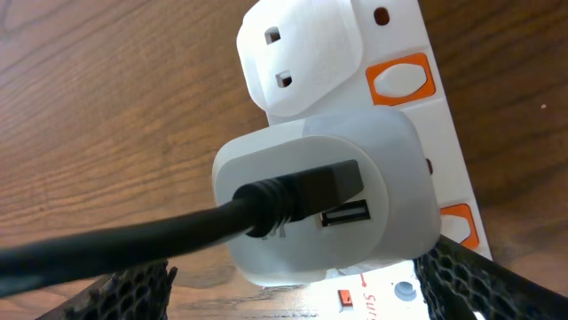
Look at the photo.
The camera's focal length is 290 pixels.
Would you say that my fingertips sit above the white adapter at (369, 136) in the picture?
No.
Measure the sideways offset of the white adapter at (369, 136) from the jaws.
Right 2.3 cm.
